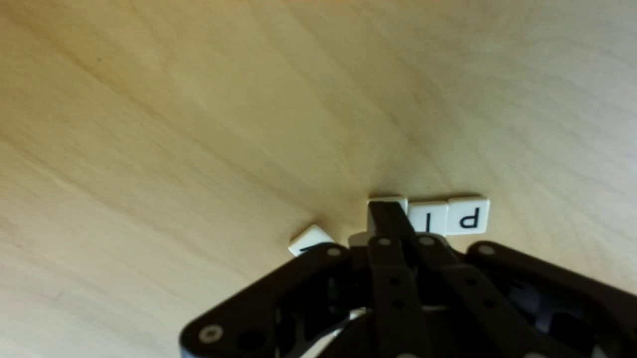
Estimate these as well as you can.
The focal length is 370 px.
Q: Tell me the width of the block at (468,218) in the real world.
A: 1.9 cm
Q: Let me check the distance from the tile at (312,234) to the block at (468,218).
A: 7.4 cm
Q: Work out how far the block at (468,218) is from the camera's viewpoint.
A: 17.2 cm
